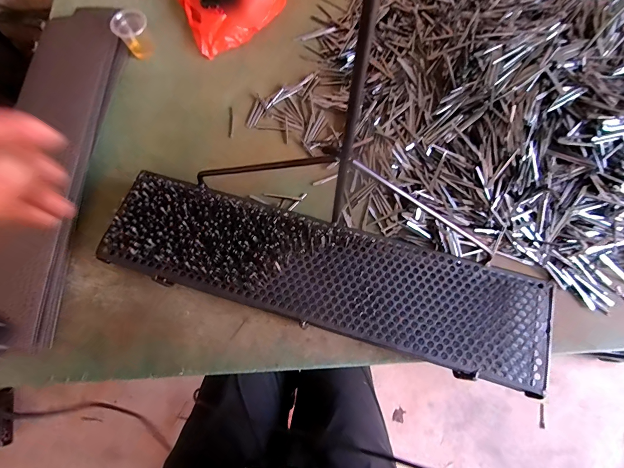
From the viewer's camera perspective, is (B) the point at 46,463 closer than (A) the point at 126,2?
No

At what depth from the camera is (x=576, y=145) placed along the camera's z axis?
0.472 metres

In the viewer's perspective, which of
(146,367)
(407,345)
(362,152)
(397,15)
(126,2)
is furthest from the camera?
(126,2)

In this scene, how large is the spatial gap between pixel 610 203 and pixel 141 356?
2.348 ft

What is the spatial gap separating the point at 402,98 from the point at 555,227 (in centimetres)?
31.1

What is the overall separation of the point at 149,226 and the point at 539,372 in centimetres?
53.3

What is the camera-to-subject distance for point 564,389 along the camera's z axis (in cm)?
98.0

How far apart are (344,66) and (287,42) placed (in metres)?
0.139

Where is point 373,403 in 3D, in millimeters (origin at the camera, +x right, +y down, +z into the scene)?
(95, 262, 506)

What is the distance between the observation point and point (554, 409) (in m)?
0.938

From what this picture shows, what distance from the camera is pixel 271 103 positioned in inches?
24.18

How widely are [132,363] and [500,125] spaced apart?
63.5 centimetres

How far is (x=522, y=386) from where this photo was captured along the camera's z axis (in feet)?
1.305

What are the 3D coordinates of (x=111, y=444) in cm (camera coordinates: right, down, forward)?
(-58.1, 61.1, 95.1)

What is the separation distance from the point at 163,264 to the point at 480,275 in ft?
1.419

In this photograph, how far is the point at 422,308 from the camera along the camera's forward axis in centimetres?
42.9

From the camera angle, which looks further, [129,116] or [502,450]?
[502,450]

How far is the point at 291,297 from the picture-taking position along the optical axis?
43.6 cm

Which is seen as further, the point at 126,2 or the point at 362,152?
the point at 126,2

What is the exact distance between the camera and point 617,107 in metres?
0.461

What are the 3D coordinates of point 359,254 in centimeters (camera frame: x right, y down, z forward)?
(6.6, 2.9, 45.5)

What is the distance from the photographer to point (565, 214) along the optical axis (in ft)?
1.600

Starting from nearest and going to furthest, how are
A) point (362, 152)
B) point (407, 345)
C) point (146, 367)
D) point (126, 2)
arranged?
point (407, 345)
point (146, 367)
point (362, 152)
point (126, 2)
